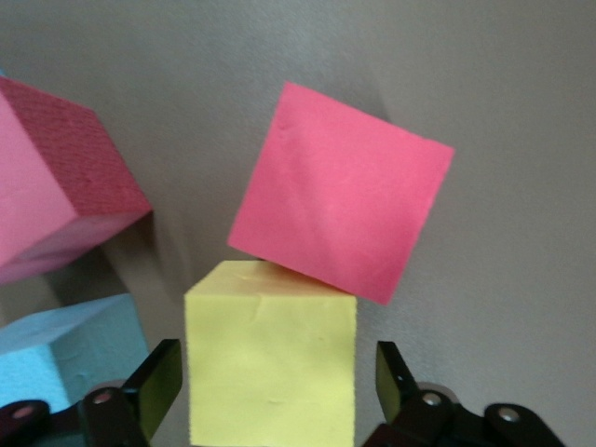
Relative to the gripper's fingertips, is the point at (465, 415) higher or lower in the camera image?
Lower.

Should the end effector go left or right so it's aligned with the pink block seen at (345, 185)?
Right.

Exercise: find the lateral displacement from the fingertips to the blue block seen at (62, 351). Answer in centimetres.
Left by 8.2 cm.

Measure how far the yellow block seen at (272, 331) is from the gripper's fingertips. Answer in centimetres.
4.2 cm.

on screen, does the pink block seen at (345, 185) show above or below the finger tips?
Above.

